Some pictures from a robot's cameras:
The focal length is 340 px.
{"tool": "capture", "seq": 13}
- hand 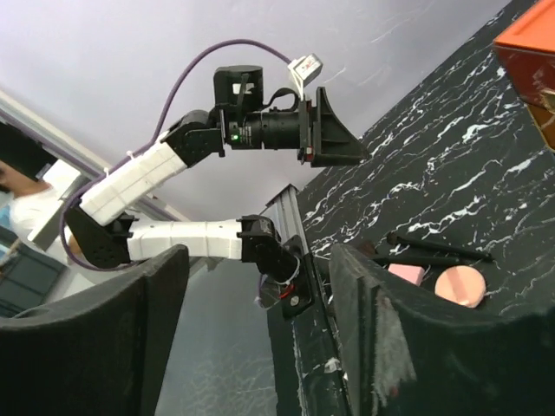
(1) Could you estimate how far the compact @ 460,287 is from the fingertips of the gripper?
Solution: 13.9in
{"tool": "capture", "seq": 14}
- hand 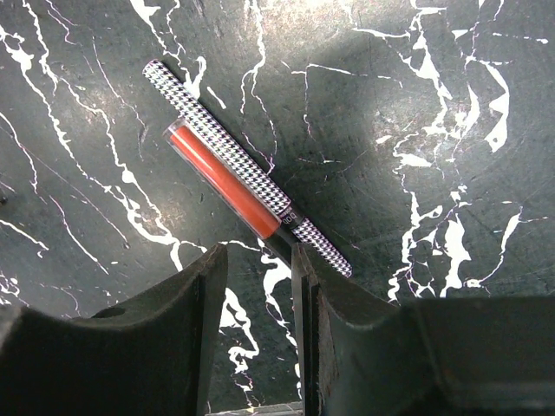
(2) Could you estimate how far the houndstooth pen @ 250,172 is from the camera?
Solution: 5.9in
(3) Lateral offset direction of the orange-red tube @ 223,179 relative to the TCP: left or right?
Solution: left
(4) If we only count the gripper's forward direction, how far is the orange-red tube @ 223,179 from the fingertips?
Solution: 1.0in
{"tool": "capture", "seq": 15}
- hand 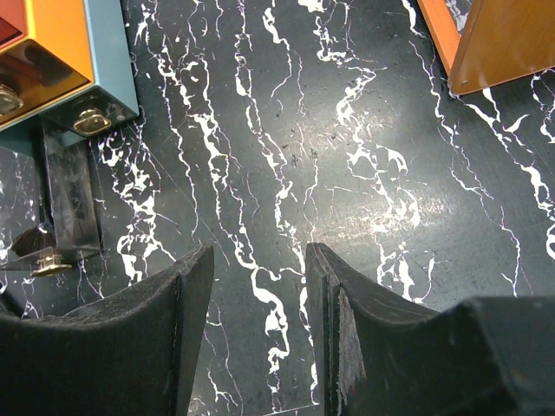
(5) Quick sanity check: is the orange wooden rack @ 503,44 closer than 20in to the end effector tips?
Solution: yep
